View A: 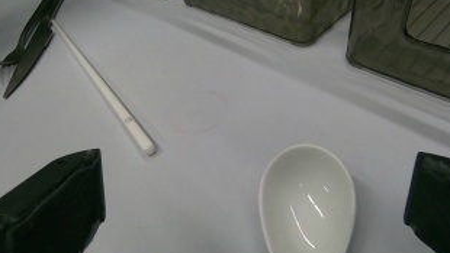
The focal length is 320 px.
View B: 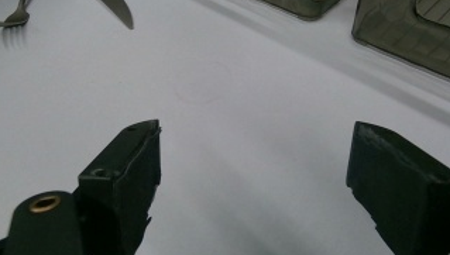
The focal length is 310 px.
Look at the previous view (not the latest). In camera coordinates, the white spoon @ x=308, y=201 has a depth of 15 centimetres.
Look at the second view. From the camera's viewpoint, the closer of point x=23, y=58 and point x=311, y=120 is point x=311, y=120.
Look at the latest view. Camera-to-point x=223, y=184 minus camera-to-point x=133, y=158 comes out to 8 centimetres.
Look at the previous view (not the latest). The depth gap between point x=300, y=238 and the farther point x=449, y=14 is 9 centimetres.
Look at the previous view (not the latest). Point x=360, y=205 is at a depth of 15 centimetres.
